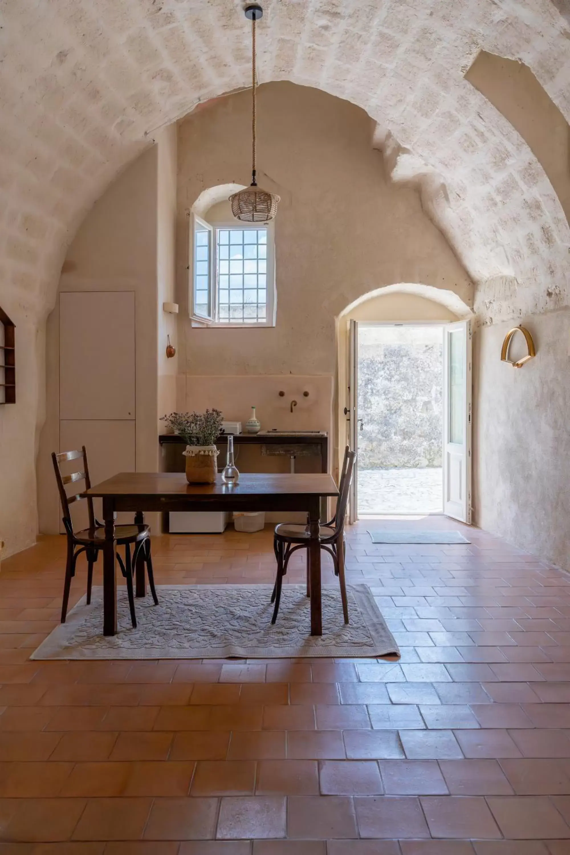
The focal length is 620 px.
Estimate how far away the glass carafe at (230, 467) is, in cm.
385.2
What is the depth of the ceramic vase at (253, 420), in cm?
628.1
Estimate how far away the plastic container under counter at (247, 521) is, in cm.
619.5
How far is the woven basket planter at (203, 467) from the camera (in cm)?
379.1
